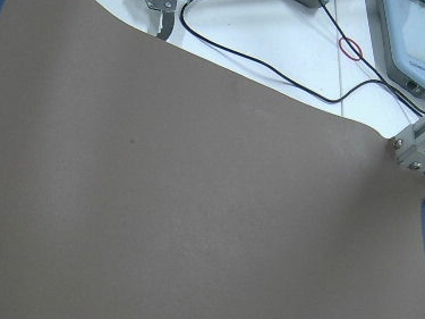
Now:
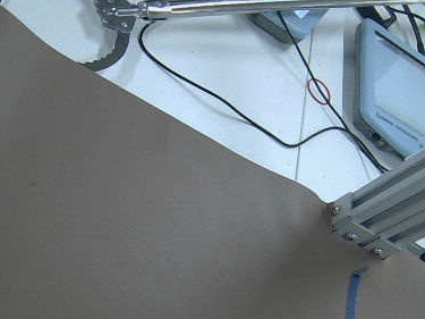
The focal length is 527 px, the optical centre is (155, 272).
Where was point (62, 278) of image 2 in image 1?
[172, 220]
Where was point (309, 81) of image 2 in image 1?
[340, 40]
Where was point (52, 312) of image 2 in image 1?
[169, 250]
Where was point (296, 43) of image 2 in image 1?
[324, 5]
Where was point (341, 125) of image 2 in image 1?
[377, 77]
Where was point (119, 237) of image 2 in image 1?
[212, 182]
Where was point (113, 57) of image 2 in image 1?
[164, 34]
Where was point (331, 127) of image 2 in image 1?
[368, 81]
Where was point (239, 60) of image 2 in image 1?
[273, 27]
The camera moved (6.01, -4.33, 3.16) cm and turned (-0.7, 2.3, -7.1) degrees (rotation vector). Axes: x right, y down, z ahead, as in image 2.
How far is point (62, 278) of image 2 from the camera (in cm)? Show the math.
Same point in image 1: (172, 220)
Lens distortion: small
With the camera's turn undone = (172, 220) rotated by (0.7, -2.3, 7.1) degrees = (158, 215)
Shift in x = 158 − 62 = 96 px
Pixels from centre = 158 − 155 = 3 px
Depth = (focal length × move right − pixels from centre × move ahead) / shift = (527 × 6.01 − 3 × 3.16) / 96 = (3167.27 − 9.48) / 96 = 3157.79 / 96 = 32.9 cm
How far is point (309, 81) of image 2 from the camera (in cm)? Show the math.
Same point in image 1: (340, 40)
Lens distortion: small
With the camera's turn undone = (340, 40) rotated by (0.7, -2.3, 7.1) degrees = (345, 59)
Shift in x = 345 − 309 = 36 px
Pixels from centre = 345 − 155 = 190 px
Depth = (focal length × move right − pixels from centre × move ahead) / shift = (527 × 6.01 − 190 × 3.16) / 36 = (3167.27 − 600.4) / 36 = 2566.87 / 36 = 71.3 cm
